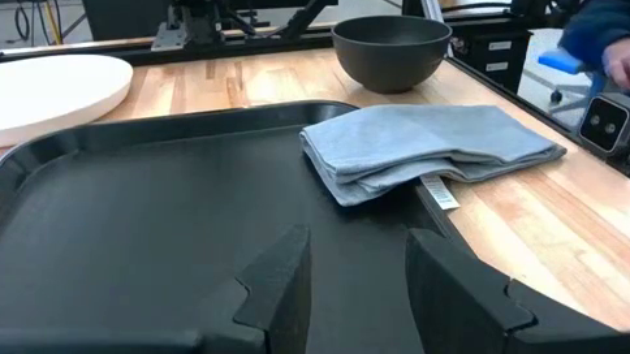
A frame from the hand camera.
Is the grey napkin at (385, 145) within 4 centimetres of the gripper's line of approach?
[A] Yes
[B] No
B
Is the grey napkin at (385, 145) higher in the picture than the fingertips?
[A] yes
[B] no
A
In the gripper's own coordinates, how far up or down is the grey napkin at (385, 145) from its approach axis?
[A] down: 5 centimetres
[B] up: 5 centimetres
A
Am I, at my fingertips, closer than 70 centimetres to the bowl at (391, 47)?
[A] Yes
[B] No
A
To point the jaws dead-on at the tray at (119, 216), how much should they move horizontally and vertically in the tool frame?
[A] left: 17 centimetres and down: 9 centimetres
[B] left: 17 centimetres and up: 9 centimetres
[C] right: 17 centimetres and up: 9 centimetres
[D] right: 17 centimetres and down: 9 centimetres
A
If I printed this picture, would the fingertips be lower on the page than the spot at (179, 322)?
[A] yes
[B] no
B
